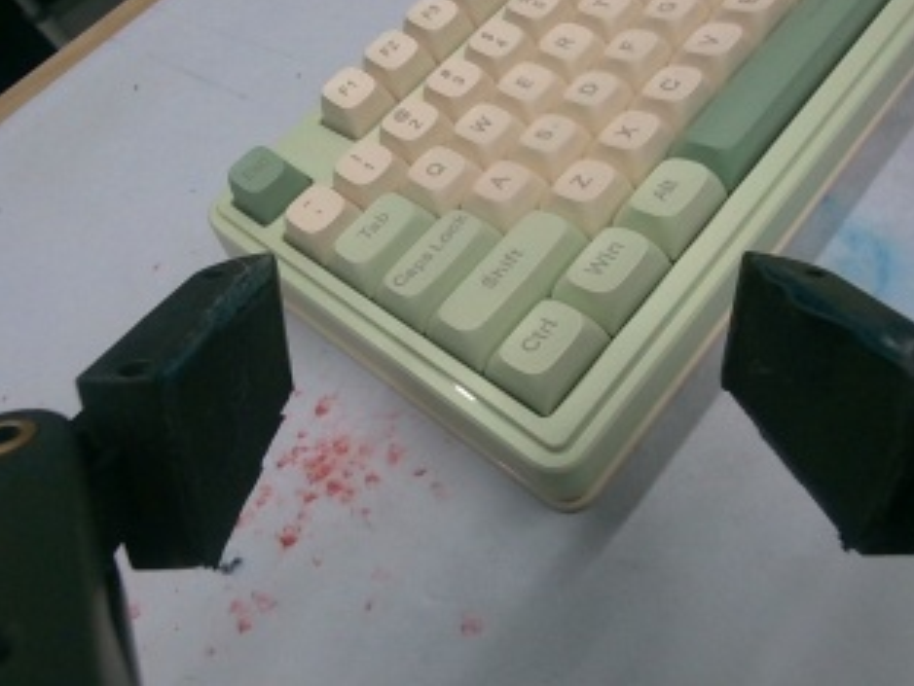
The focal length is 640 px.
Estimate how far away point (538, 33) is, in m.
0.189
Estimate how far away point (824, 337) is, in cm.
8.2
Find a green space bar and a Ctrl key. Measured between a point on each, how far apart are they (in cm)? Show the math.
Green space bar: pixel (751, 109), depth ≈ 15.2 cm
Ctrl key: pixel (550, 348), depth ≈ 13.1 cm
Offset in the image plane ≈ 7.7 cm
Depth offset = 15.2 − 13.1 = 2.1 cm
Total distance = √(offset in the image plane² + depth offset²) = √(7.7² + 2.1²) = 8.0 cm
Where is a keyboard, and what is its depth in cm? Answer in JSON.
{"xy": [576, 138], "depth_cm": 16.3}
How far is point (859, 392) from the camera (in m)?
0.077
